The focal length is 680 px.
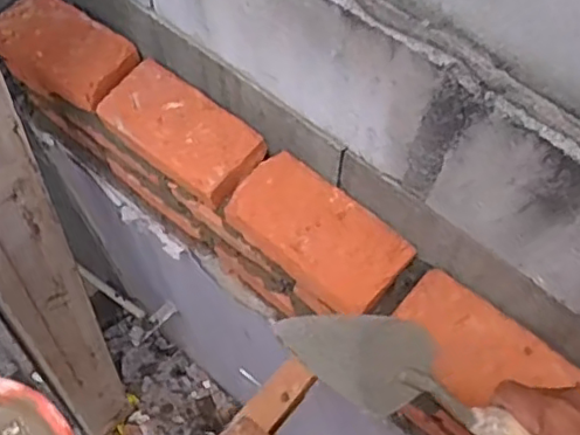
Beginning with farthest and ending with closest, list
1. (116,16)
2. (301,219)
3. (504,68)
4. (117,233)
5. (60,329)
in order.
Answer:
1. (117,233)
2. (60,329)
3. (116,16)
4. (301,219)
5. (504,68)

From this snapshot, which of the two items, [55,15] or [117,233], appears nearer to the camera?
[55,15]

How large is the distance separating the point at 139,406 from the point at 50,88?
5.120 ft

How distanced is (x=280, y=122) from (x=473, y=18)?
12.75 inches

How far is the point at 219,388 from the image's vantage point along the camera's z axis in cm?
220.8

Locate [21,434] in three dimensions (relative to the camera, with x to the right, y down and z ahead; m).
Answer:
(-0.234, 0.189, 0.591)

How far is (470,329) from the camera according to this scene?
722 millimetres

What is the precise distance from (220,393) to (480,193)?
5.773ft

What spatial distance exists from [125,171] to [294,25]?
1.511 ft

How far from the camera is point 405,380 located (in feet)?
1.676

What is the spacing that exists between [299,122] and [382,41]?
0.218 m

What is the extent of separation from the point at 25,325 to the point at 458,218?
0.778m

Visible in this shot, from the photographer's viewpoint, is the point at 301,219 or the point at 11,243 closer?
the point at 301,219

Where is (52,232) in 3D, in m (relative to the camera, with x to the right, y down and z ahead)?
(-0.362, 0.022, 1.025)

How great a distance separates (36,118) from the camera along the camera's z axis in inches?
45.52

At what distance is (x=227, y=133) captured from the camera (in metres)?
0.848

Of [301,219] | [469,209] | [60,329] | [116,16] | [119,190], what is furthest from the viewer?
[60,329]

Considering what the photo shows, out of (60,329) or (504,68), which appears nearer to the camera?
(504,68)

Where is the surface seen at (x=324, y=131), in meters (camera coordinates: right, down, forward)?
(0.037, -0.094, 0.743)

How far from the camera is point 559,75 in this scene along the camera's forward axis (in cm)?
49.6

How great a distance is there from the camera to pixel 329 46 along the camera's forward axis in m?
0.620

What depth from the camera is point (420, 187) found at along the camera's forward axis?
691 millimetres

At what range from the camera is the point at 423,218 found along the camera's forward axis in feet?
2.404
